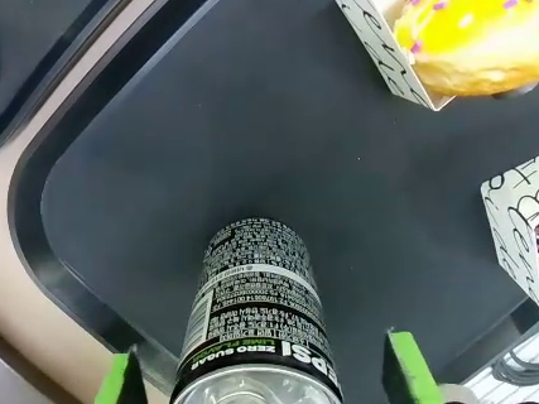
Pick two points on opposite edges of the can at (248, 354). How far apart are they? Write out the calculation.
Actual span: about 4.6 cm
Edge pixels: (177, 371), (326, 336)
Span in pixels = sqrt((326 - 177)^2 + (371 - 336)^2) = 153 px
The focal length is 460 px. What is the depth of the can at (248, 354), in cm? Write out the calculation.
Depth = focal length * actual span / span in pixels = 460 * 4.6 / 153 = 13.8 cm
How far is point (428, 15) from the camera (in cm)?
12.2
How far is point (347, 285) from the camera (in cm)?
23.2
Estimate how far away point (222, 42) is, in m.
0.190
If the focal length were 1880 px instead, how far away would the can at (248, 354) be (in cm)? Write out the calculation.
Depth = focal length * actual span / span in pixels = 1880 * 4.6 / 153 = 56.5 cm
